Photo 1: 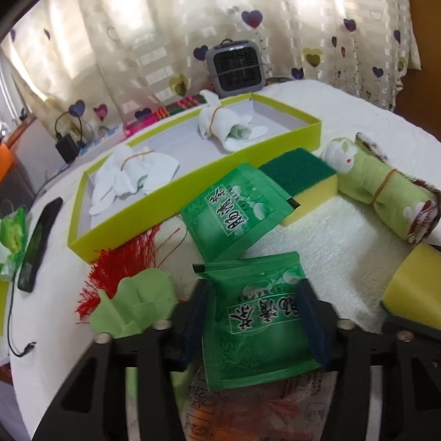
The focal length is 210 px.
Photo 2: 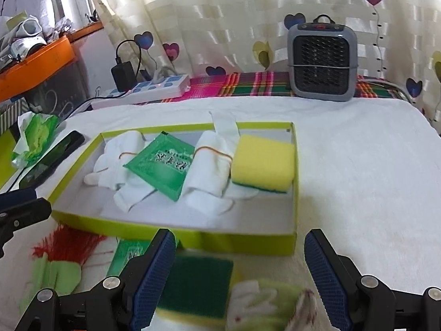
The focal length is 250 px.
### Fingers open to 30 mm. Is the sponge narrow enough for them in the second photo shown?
No

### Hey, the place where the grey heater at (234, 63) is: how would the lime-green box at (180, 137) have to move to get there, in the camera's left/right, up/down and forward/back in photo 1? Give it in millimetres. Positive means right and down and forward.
(64, -222, 78)

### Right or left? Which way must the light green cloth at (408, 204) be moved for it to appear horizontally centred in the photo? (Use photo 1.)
left

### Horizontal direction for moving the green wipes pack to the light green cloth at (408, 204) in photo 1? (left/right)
right

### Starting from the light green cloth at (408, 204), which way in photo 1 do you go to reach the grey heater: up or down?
up

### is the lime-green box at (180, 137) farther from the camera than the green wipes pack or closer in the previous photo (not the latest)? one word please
farther

